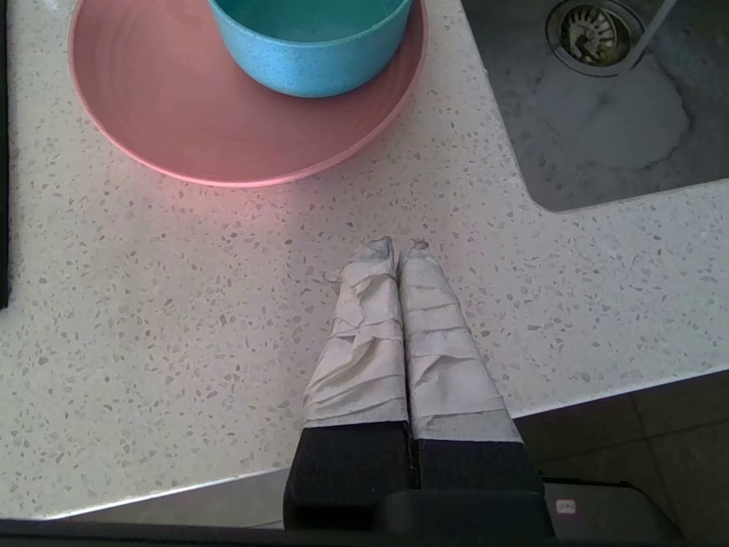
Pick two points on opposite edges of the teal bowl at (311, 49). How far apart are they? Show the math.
True span ≈ 9.4 cm
Opposite edges: (228, 49), (396, 49)
Apparent span = 396 - 228 = 168 px
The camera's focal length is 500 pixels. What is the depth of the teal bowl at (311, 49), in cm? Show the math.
Distance = focal length · true span / apparent span = 500 · 9.4 / 168 = 28.0 cm
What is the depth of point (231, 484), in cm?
24.2
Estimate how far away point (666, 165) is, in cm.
29.8
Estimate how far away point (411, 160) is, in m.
0.295
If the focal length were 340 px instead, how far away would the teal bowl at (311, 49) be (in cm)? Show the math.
Distance = focal length · true span / apparent span = 340 · 9.4 / 168 = 19.0 cm
